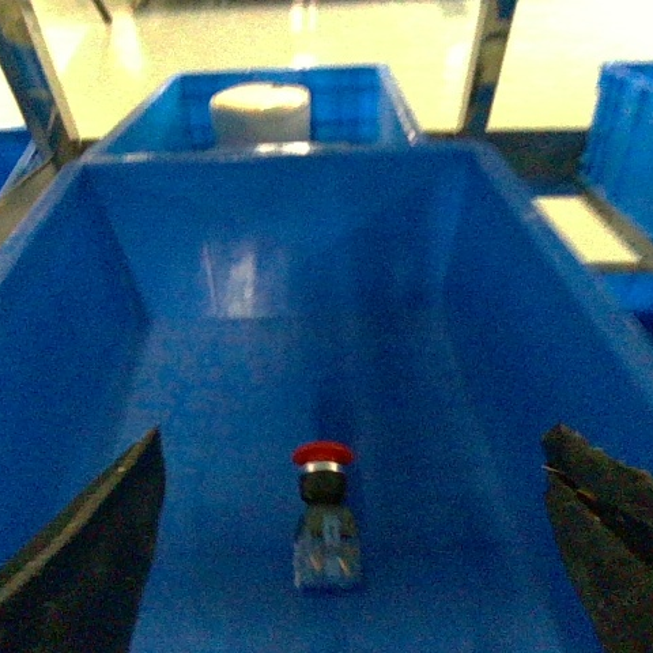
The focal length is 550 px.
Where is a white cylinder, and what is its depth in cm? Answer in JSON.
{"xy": [259, 112], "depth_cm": 73.9}
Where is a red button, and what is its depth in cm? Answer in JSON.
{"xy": [325, 517], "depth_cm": 35.7}
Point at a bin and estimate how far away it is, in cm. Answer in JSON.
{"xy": [236, 272], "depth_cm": 53.2}
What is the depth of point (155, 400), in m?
0.484
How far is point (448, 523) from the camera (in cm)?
37.7
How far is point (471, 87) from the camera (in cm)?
79.6
